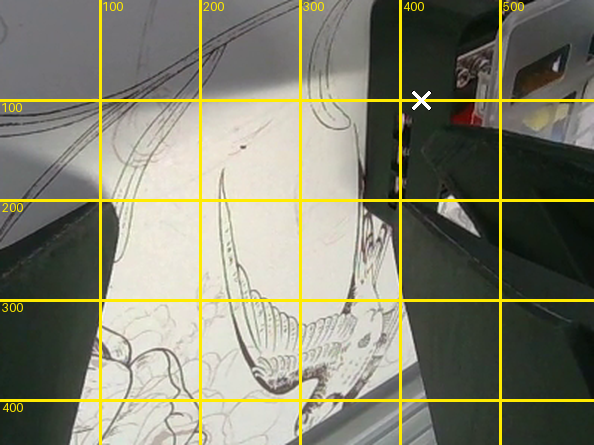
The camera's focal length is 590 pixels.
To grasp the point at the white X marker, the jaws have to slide right.
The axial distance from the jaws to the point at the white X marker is 0.041 m.
